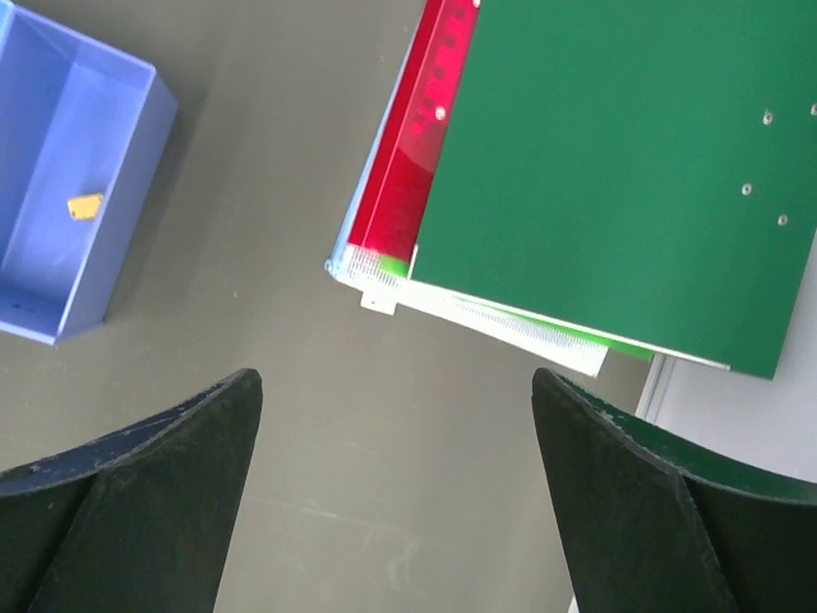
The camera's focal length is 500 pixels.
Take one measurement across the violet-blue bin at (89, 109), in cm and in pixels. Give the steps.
True size ≈ 17.3 cm
Edges: (88, 37), (88, 330)
Size in the image = 330 - 37 = 293 px
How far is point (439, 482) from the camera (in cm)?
40.6
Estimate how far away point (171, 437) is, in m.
0.09
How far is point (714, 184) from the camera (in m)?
0.36
